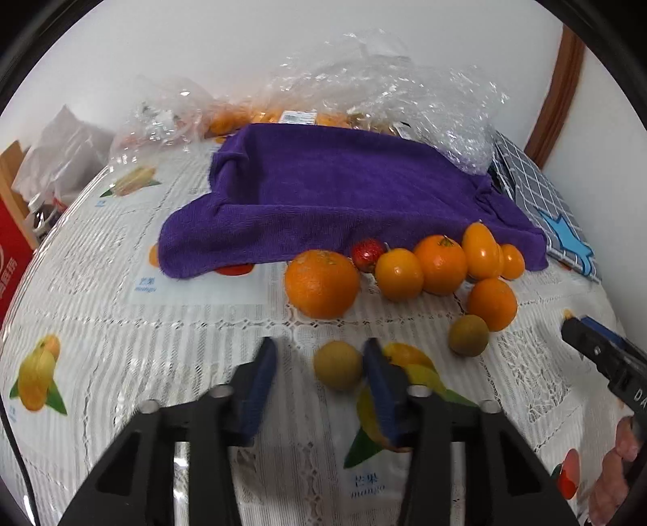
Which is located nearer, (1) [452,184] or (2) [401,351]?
(2) [401,351]

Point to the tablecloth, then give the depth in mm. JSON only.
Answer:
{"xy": [121, 324], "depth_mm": 118}

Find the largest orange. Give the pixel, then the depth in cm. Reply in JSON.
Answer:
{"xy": [322, 283], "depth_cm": 12.6}

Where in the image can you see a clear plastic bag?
(388, 93)

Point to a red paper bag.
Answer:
[12, 251]

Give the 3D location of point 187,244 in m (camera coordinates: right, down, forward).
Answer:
(-0.082, -0.022, 0.137)

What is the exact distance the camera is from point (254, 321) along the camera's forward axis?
13.6cm

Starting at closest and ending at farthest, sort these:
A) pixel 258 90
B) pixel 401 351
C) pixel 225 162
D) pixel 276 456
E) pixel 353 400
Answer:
pixel 276 456 → pixel 353 400 → pixel 401 351 → pixel 225 162 → pixel 258 90

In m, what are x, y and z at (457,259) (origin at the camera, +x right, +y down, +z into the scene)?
(0.092, -0.014, 0.149)

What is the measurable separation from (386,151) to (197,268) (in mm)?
294

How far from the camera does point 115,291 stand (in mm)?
131

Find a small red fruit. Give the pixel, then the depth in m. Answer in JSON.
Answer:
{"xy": [367, 254], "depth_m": 0.162}

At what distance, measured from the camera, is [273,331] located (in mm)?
133

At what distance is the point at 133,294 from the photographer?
0.433 ft

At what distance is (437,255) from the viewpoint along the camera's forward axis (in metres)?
0.15

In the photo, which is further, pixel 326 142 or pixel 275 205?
pixel 326 142

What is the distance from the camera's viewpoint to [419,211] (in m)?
0.23

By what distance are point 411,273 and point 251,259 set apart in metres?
0.10

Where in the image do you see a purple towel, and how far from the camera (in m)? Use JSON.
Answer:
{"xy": [340, 190], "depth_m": 0.233}

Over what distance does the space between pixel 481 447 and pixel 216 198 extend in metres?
0.18

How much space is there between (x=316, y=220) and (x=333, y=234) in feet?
0.05

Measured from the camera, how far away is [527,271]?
21.1 cm

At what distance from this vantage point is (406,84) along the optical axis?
0.31m
